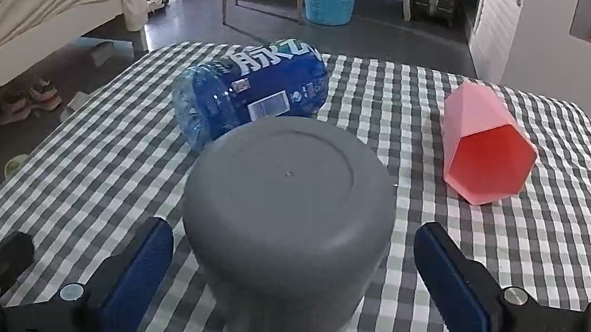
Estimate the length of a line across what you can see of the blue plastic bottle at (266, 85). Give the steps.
Real size ≈ 12.0 cm
Edges: (175, 113), (325, 68)
Size in the image = √((325 − 175)² + (113 − 68)²) = 157 px
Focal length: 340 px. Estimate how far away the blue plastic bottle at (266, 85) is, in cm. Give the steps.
Depth = focal length × real size / size in the image = 340 × 12.0 / 157 = 26.0 cm
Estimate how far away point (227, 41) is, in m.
1.729
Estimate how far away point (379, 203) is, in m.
0.102
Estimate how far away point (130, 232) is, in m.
0.196
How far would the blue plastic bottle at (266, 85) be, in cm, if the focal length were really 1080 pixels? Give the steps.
Depth = focal length × real size / size in the image = 1080 × 12.0 / 157 = 82.5 cm
